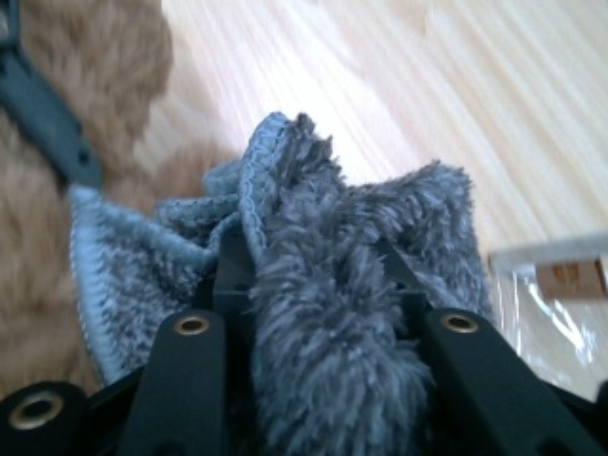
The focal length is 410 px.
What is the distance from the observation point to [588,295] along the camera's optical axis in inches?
7.30

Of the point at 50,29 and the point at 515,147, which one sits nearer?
the point at 50,29

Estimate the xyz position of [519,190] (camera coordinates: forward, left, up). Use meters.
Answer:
(0.257, -0.128, 0.022)

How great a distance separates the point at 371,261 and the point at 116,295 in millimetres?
57

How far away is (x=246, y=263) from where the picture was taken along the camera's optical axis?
0.087 m

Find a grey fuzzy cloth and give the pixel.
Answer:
(322,276)

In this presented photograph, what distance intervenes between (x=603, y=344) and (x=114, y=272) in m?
0.252

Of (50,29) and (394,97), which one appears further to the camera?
(394,97)

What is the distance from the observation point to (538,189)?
261mm

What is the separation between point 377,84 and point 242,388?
0.229 metres

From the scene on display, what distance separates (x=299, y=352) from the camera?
0.064m

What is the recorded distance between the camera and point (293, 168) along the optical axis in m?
0.097

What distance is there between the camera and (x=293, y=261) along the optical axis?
0.078 meters

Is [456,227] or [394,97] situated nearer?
[456,227]

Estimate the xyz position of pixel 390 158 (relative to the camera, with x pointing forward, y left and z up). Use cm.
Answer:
(24.2, -4.9, 4.0)

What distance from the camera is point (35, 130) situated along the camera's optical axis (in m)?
0.108

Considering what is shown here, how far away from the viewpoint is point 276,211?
0.091 meters
